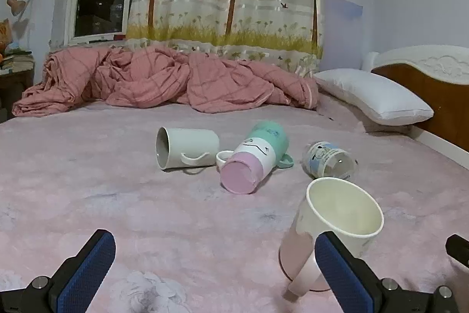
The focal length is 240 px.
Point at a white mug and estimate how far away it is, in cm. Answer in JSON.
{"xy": [180, 148], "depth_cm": 43.0}
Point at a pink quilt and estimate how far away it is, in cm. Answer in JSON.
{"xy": [151, 76], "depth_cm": 102.4}
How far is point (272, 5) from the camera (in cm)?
113.9
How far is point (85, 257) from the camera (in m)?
0.081
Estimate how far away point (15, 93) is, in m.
1.170
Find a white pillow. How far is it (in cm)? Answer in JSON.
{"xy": [382, 99], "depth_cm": 78.3}
